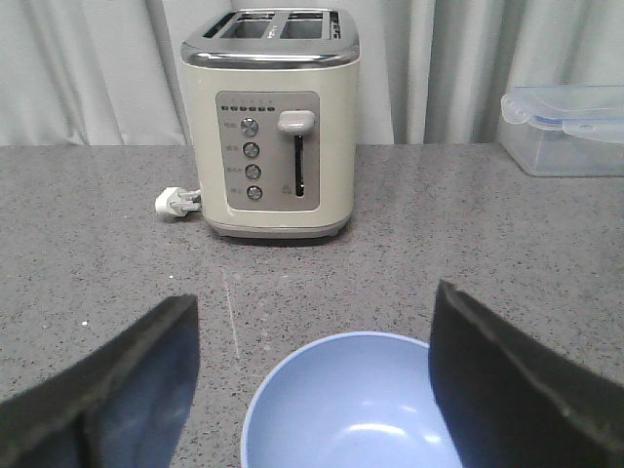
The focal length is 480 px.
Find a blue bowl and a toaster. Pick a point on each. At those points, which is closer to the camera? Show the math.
Blue bowl: pixel (347, 402), depth: about 29.0 cm
Toaster: pixel (271, 72), depth: about 36.8 cm
Compare the depths: 29.0 < 36.8
Answer: blue bowl
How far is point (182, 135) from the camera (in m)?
0.67
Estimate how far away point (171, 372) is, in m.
0.09
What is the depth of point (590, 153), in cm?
55.3
